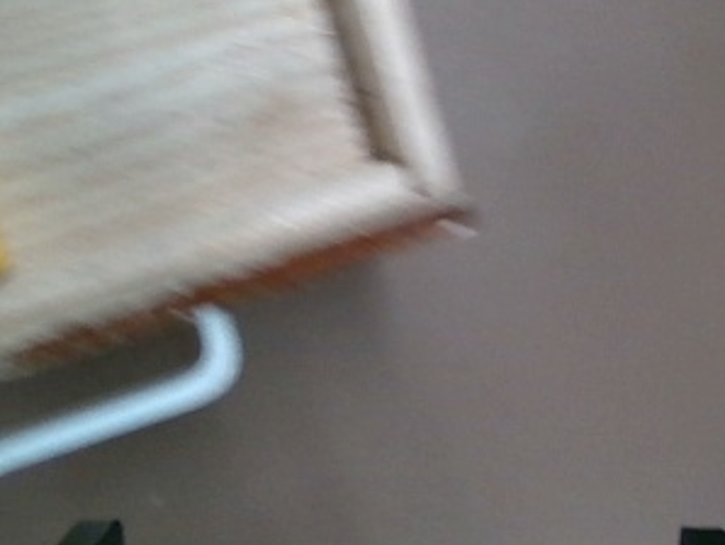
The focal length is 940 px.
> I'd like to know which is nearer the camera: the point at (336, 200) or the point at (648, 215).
point at (336, 200)
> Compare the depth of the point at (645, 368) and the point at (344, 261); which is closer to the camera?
point at (344, 261)
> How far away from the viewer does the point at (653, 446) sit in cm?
47.1
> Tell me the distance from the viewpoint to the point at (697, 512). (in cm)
47.6
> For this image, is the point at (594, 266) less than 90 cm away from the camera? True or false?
true
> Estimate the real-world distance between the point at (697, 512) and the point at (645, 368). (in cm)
8.1
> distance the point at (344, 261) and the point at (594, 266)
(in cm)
22.2
